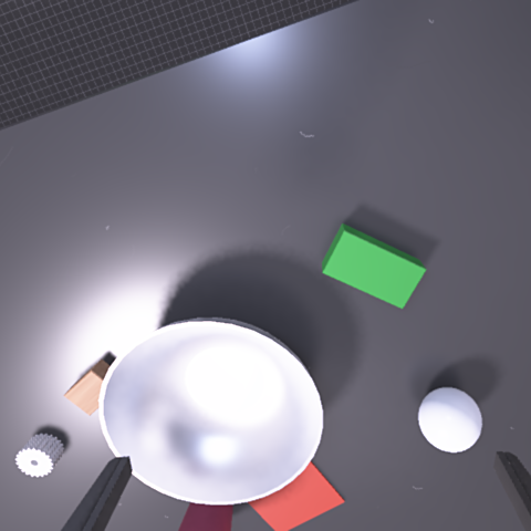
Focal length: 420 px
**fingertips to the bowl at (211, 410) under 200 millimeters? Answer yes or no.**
no

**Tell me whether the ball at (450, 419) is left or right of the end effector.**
right

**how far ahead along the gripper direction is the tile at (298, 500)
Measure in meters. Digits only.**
0.261

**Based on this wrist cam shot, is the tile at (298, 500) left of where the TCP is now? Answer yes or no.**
yes

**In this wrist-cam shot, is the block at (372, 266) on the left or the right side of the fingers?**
right

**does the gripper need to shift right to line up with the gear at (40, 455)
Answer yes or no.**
no

